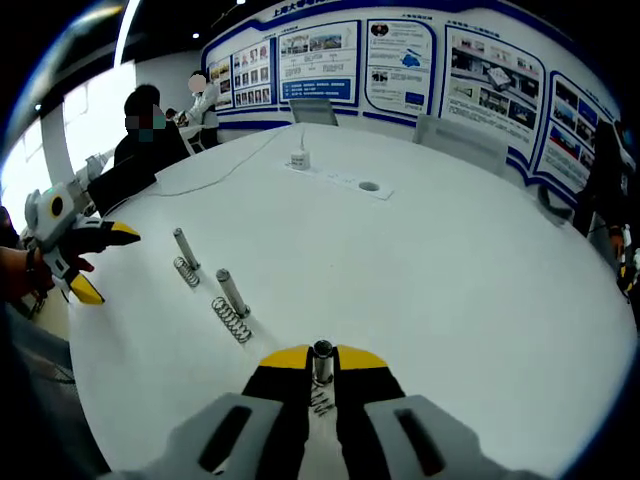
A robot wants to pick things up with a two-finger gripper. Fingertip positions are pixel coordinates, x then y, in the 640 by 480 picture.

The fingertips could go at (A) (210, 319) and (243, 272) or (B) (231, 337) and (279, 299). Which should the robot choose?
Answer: A

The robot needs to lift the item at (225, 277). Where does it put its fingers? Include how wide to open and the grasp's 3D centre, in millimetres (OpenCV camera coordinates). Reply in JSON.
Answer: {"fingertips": [[213, 315], [248, 277]], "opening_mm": 49, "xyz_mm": [-81, 42, 169]}

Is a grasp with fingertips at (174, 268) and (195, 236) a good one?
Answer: Yes

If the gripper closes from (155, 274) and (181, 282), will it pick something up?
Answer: No

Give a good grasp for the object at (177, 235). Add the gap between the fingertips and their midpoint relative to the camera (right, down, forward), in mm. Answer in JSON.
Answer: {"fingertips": [[172, 250], [199, 254]], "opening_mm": 46, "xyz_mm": [-161, 5, 208]}

